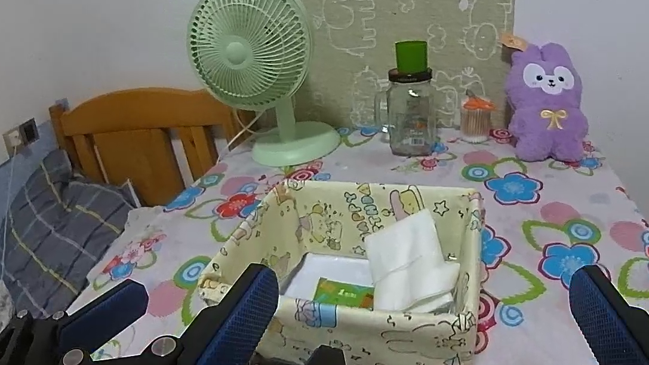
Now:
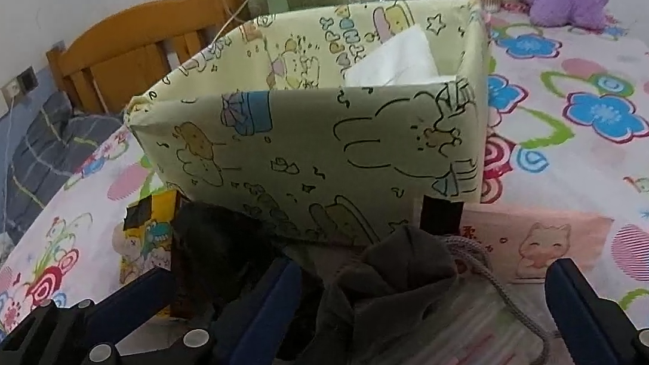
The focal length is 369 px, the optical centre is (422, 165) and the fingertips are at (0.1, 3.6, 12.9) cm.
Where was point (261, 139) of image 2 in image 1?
[325, 330]
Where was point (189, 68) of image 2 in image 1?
[239, 238]
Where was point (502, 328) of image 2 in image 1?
out of view
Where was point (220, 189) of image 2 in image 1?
[282, 347]
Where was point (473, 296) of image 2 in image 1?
out of view
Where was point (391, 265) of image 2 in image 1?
out of view
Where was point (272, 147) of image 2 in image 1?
[332, 335]
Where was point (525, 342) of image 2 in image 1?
out of view
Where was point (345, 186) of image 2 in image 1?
[383, 359]
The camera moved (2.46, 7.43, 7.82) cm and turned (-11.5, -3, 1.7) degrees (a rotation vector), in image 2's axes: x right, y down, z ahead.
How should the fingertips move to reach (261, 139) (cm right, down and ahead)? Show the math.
Same point in image 1: (325, 330)
Lens distortion: too large to triangulate
Depth by eye ≈ 15.5 cm
Right of the camera ≈ -7.3 cm
Down from the camera ≈ -1.2 cm
From the fingertips = (right, down, depth) − fingertips = (-7.3, -1.2, 15.5) − (0.1, 3.6, 12.9) = (-7.4, -4.8, 2.6) cm
Between the fingers? no
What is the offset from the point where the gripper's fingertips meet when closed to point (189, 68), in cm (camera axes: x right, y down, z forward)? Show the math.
Same point in image 1: (239, 238)
Lens distortion: too large to triangulate
Depth by eye ≈ 21.1 cm
Right of the camera ≈ -16.1 cm
Down from the camera ≈ -6.6 cm
From the fingertips = (right, down, depth) − fingertips = (-16.1, -6.6, 21.1) − (0.1, 3.6, 12.9) = (-16.2, -10.2, 8.2) cm
Between the fingers? no
